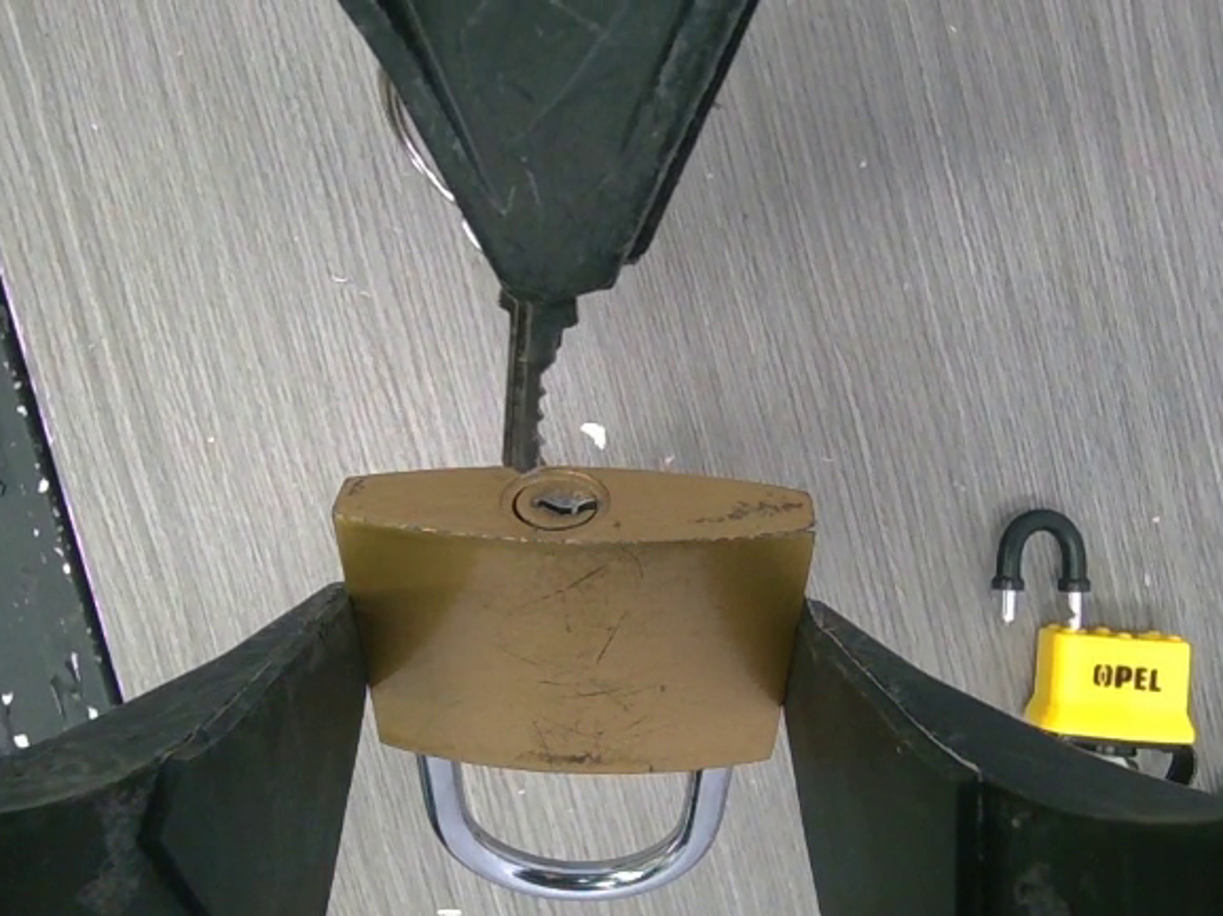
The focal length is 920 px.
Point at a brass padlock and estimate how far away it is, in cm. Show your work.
Pixel: (574, 616)
Edges: (358, 620), (798, 620)
Size in pixels = 798 − 358 = 440 px
Actual size ≈ 6.5 cm
Depth = focal length × actual size ÷ size in pixels = 920 × 6.5 ÷ 440 = 13.6 cm
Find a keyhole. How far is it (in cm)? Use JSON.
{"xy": [557, 500], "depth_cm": 12.9}
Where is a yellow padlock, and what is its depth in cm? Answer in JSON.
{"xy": [1105, 678], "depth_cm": 30.6}
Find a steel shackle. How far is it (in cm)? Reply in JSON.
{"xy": [574, 878], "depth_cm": 17.8}
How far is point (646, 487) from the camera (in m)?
0.132
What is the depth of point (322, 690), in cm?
12.2
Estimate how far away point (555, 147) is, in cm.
9.0
